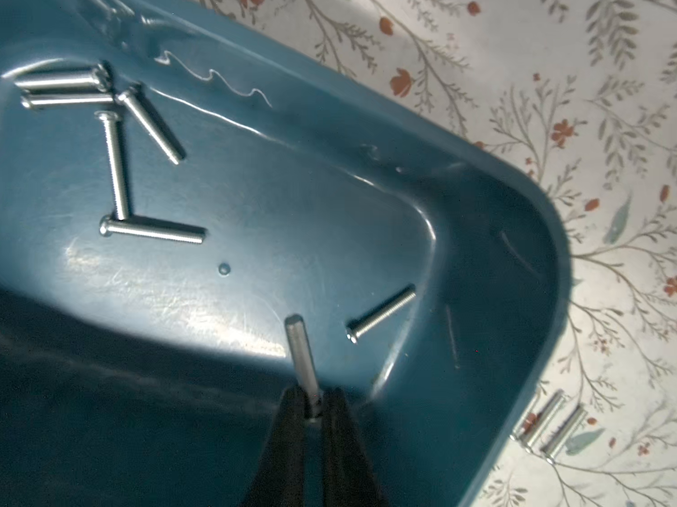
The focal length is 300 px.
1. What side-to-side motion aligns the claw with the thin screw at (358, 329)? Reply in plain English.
I need to move sideways to line up with the thin screw at (358, 329), and the move is 0.022 m right.
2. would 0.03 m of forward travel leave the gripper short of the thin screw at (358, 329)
Yep.
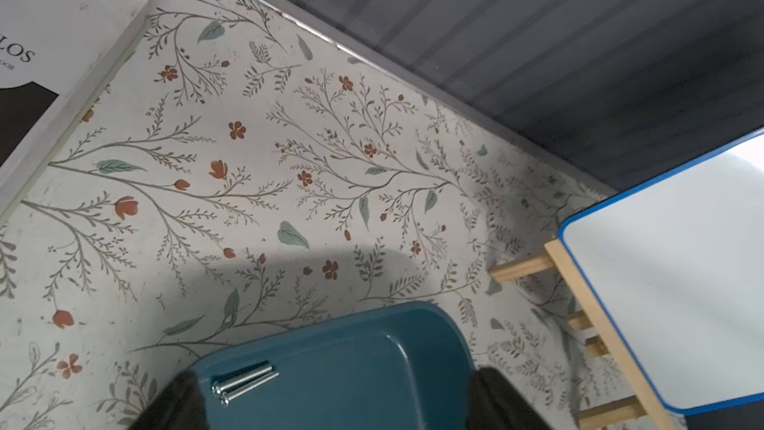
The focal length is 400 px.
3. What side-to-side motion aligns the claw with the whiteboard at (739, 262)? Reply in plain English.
I need to move sideways to line up with the whiteboard, and the move is 0.356 m right.
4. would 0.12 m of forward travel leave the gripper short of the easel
Yep.
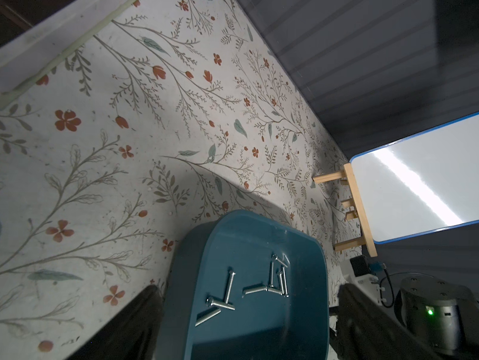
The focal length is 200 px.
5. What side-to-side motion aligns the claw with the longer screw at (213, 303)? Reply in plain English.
I need to move sideways to line up with the longer screw at (213, 303), and the move is 0.036 m left.
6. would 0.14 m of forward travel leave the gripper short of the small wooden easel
Yep.
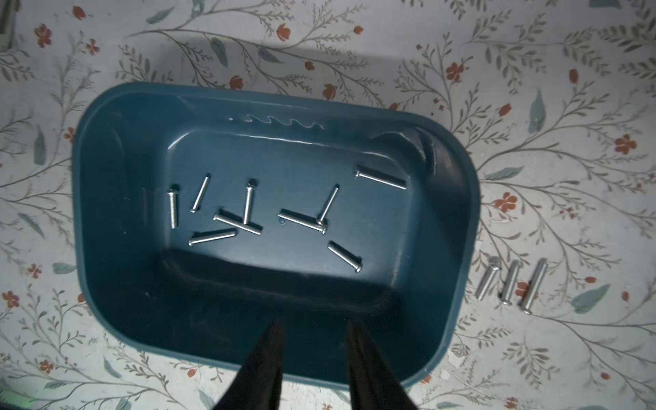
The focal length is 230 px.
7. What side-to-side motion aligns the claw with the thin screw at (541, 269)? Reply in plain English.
I need to move sideways to line up with the thin screw at (541, 269), and the move is 0.186 m right.
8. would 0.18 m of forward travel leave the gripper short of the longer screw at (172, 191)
Nope.
